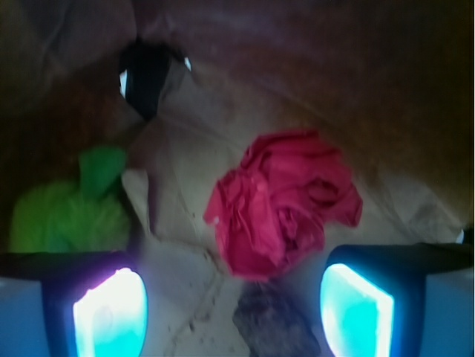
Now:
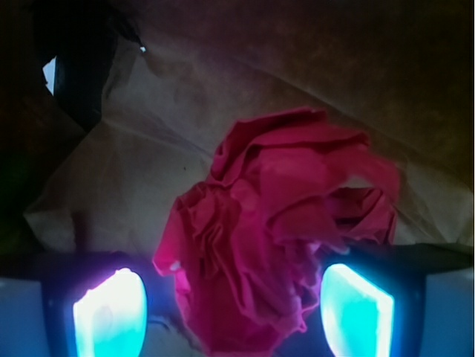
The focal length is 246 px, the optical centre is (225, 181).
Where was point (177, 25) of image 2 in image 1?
[215, 57]
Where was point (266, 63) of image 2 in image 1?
[277, 85]
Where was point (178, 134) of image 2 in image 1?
[212, 128]
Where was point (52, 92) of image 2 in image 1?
[123, 93]
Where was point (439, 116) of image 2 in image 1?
[396, 133]
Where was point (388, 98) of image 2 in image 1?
[361, 117]
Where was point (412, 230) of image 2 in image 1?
[380, 210]
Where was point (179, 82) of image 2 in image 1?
[214, 91]
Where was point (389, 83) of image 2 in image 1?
[360, 108]
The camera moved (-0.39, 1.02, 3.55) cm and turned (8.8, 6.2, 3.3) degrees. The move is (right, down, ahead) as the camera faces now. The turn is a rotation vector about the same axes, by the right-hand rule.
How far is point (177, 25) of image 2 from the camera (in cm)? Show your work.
Match in image 1: (215, 57)
Lens distortion: too large to triangulate
Depth by eye ≈ 6.7 cm
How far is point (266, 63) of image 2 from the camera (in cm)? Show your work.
Match in image 1: (277, 85)
Lens distortion: small
With the camera's turn undone = (277, 85) rotated by (-8.8, -6.2, -3.3) degrees = (244, 126)
Parallax in y = 126 − 63 = 63 px
Pixels from centre = 126 − 181 = -55 px
Depth = (focal length × move down − pixels from centre × move ahead) / parallax = (246 × 1.02 − (-55) × 3.55) / 63 = (250.92 − (-195.25)) / 63 = 446.17 / 63 = 7.1 cm
